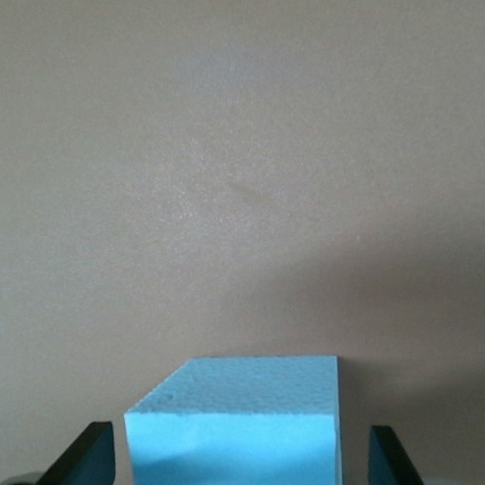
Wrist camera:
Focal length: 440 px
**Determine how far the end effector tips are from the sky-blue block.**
4.8 centimeters

